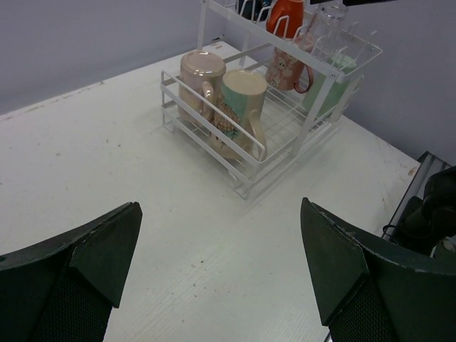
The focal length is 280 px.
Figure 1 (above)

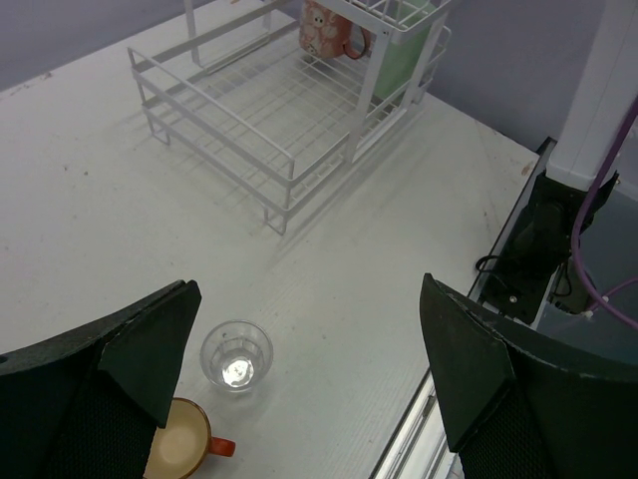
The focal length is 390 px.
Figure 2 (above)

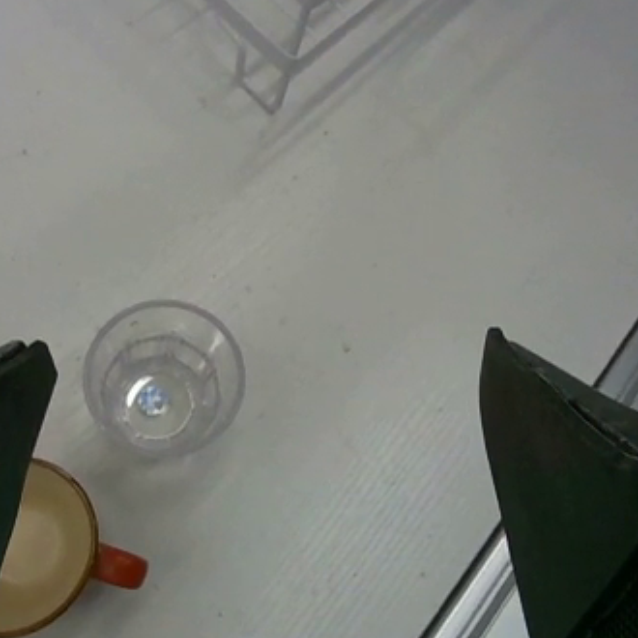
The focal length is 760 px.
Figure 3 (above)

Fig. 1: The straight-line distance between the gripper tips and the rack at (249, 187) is 0.350 m.
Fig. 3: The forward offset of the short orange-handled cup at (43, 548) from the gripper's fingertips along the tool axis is 0.030 m.
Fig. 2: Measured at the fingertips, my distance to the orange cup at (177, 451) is 0.246 m.
